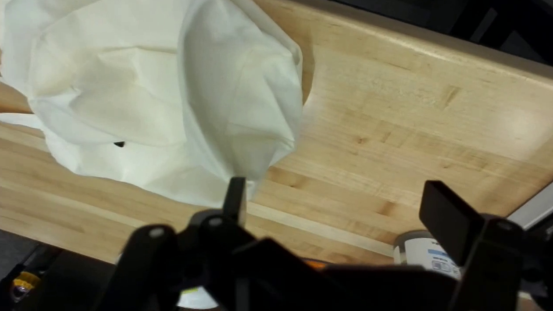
the spot at x=309, y=75 depth (from camera):
11.5 inches.
depth reading for the spot at x=222, y=47:
9.4 inches.
the spot at x=430, y=135 z-depth:
12.3 inches.
